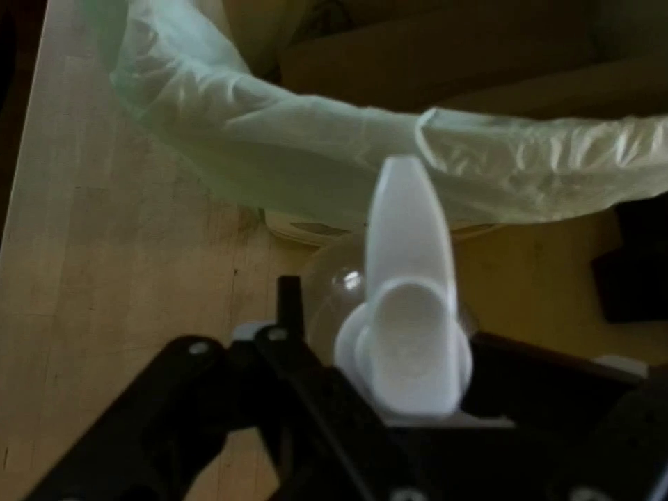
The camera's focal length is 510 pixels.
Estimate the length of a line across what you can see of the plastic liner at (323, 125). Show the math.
Physical size ~ 18.4 cm
Edges: (115, 85), (666, 192)
Apparent size = sqrt((666 - 115)**2 + (192 - 85)**2) = 561 px
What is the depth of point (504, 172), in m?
0.150
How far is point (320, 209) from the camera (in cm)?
18.3
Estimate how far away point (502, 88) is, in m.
0.231
